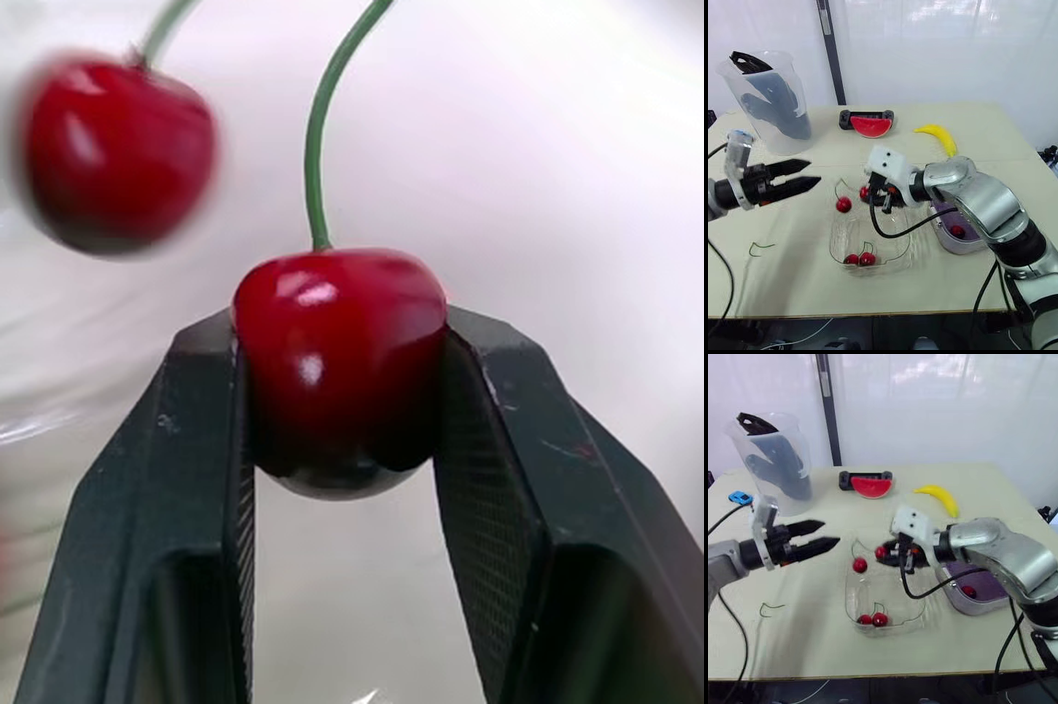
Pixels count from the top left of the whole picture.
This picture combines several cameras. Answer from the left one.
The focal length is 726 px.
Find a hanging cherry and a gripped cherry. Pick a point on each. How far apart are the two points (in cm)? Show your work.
Hanging cherry: at (116, 152), depth ≈ 9.7 cm
Gripped cherry: at (339, 360), depth ≈ 7.9 cm
Offset in the image plane ≈ 3.8 cm
Depth offset = 9.7 - 7.9 = 1.8 cm
Straight-line distance = √(offset in the image plane² + depth offset²) = √(3.8² + 1.8²) = 4.2 cm
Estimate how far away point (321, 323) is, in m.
0.08
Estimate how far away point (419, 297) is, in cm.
8.4
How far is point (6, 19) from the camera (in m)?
0.29
